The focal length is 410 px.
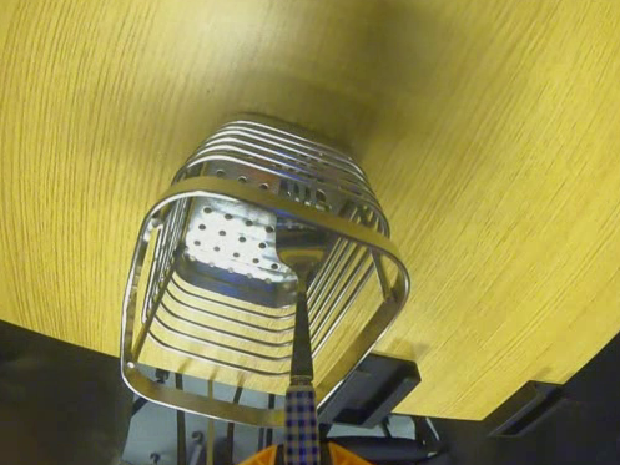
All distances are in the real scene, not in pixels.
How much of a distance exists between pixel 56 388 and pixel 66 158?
14.11 inches

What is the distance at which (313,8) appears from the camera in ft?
0.521

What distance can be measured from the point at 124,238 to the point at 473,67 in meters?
0.212

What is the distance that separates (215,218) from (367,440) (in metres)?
0.964

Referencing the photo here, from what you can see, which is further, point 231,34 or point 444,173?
point 444,173

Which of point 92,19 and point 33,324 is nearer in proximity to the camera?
point 92,19

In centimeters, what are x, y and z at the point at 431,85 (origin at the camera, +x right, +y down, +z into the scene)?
(5.7, -8.2, 17.8)

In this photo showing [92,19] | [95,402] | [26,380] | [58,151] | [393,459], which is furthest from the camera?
[393,459]

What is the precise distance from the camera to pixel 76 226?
0.212 metres

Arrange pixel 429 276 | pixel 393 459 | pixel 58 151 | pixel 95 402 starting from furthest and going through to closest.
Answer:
1. pixel 393 459
2. pixel 95 402
3. pixel 429 276
4. pixel 58 151

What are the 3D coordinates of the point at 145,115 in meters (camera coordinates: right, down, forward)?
(-0.080, -0.069, 0.183)

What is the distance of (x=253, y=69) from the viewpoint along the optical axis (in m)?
0.174

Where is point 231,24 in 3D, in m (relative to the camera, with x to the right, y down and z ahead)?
(-0.035, -0.111, 0.162)

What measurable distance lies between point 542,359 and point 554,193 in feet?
0.554

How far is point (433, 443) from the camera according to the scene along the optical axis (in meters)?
0.935

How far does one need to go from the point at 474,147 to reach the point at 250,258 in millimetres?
134

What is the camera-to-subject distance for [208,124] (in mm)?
187

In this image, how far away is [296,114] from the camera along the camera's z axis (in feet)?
0.612

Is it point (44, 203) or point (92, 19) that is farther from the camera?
point (44, 203)

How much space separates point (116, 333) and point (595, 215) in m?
0.331

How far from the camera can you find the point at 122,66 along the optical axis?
0.169 m

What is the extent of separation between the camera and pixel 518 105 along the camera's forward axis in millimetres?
180

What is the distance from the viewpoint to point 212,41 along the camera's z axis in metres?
0.166
